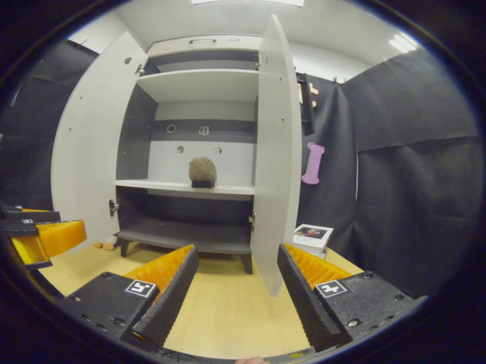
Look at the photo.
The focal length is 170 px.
* **depth reading for the plush toy at <202, 173>:** 0.41m
* **the plush toy at <202, 173> - width:** 0.07m
